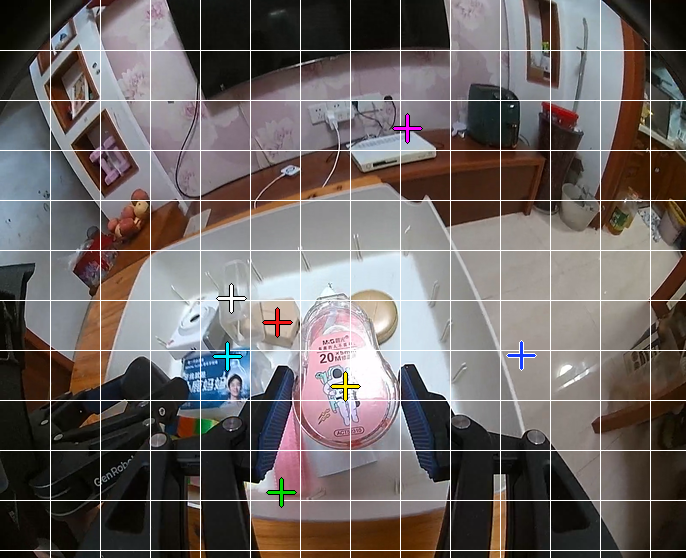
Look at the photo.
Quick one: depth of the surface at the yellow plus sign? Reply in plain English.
It's 0.11 metres away.

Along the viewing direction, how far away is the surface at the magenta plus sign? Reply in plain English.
About 1.07 metres from the camera.

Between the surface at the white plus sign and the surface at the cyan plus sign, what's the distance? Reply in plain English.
About 0.05 metres apart.

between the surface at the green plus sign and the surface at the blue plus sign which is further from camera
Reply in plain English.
I'd go with the surface at the blue plus sign.

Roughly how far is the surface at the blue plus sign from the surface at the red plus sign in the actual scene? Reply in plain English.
About 0.90 metres apart.

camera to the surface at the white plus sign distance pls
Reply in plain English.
I'd estimate 0.20 metres.

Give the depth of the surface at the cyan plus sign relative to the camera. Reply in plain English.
Its depth is about 0.21 metres.

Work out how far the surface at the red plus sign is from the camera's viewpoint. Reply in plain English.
Approximately 0.24 metres.

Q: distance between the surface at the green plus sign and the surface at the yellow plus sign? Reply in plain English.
approx 0.12 metres

